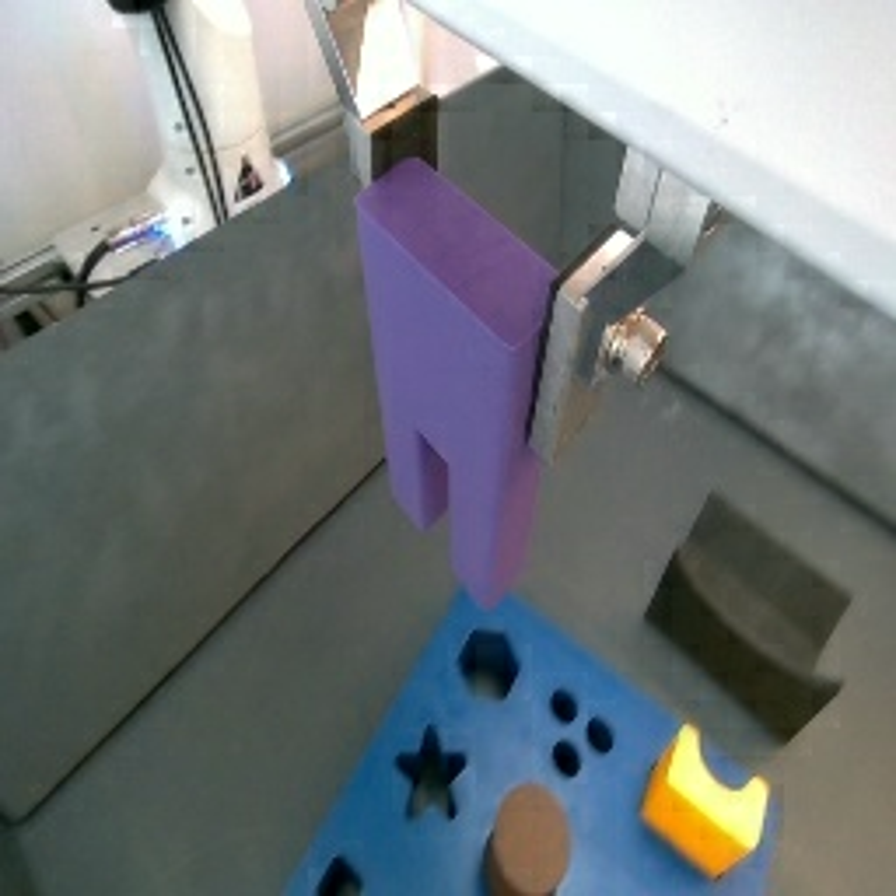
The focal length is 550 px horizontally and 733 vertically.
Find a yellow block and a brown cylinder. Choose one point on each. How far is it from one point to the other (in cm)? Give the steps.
Yellow block: pixel (715, 827), depth ≈ 29.4 cm
Brown cylinder: pixel (530, 845), depth ≈ 28.1 cm
Gap across the image ≈ 10.3 cm
Depth gap = 29.4 - 28.1 = 1.3 cm
Total distance = sqrt(gap across the image^2 + depth gap^2) = sqrt(10.3^2 + 1.3^2) = 10.4 cm
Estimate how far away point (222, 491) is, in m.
0.45
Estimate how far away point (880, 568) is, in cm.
49.2
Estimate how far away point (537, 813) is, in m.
0.29
